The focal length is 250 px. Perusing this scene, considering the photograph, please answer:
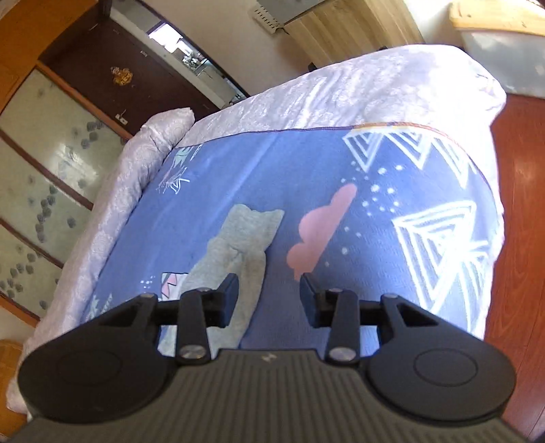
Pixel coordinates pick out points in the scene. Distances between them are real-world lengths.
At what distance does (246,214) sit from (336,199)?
0.129 meters

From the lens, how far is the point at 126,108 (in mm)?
2076

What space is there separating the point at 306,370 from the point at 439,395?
33mm

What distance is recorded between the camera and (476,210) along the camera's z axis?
0.129 metres

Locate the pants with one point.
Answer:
(245,245)

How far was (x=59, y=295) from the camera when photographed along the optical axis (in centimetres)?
109.2

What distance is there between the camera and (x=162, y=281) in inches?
15.51

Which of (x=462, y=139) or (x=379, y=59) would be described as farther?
(x=379, y=59)

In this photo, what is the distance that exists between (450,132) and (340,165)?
0.115 meters

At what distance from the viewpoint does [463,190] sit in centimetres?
13.9

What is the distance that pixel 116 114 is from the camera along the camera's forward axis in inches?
77.32

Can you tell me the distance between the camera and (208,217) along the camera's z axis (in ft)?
1.264

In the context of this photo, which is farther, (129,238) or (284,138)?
(129,238)

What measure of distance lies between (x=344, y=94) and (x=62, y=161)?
2.345m

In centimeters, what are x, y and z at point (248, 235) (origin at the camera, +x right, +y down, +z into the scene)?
(-1.9, 1.7, 28.6)

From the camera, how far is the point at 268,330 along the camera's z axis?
0.200 meters

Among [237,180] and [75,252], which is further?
[75,252]

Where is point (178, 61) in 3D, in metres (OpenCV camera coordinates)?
(-0.991, -1.809, 2.354)
